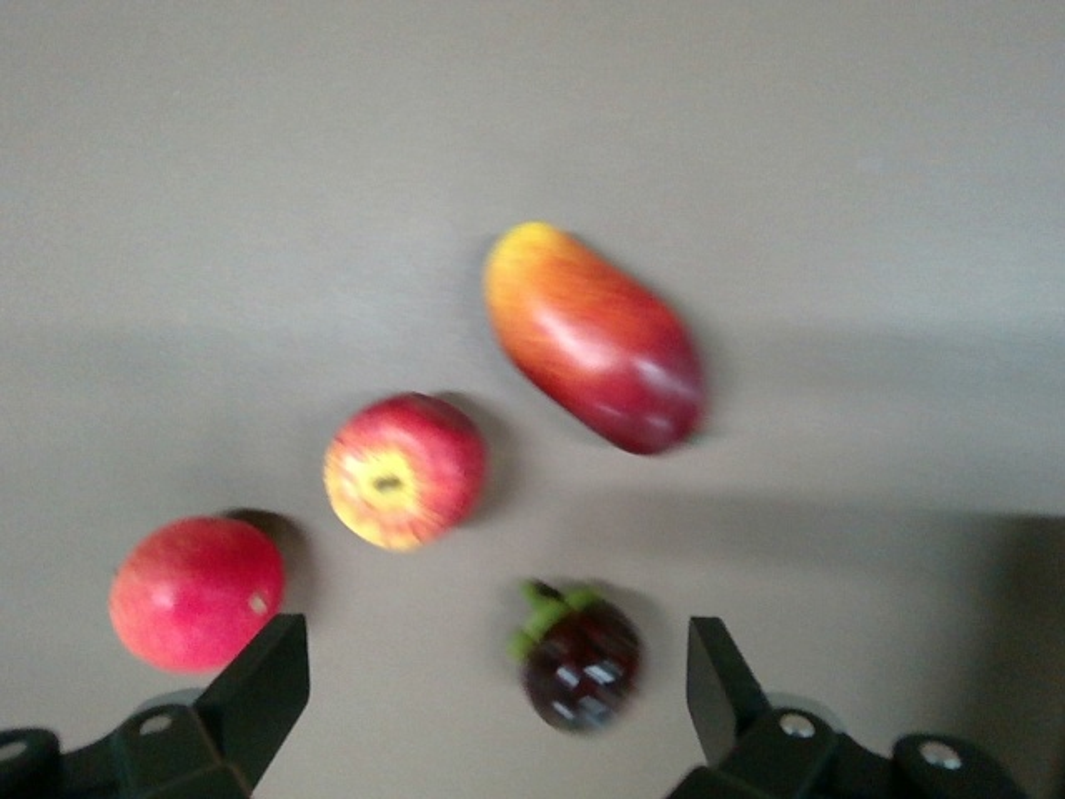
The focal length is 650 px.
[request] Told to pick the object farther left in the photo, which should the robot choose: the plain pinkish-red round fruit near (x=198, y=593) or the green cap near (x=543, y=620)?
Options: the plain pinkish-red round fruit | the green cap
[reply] the plain pinkish-red round fruit
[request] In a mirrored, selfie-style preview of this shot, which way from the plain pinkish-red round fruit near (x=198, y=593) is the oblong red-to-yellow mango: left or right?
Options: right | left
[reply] left
